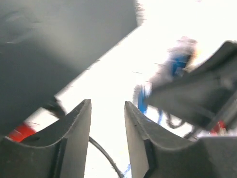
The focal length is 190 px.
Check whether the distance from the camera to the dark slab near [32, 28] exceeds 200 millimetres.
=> no
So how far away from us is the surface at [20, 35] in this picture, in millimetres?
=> 88 millimetres
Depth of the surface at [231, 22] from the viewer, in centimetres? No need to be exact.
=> 36 centimetres
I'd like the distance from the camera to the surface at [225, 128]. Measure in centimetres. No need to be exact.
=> 22 centimetres
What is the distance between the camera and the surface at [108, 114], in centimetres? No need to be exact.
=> 22 centimetres
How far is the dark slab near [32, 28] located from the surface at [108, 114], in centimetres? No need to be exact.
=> 14 centimetres
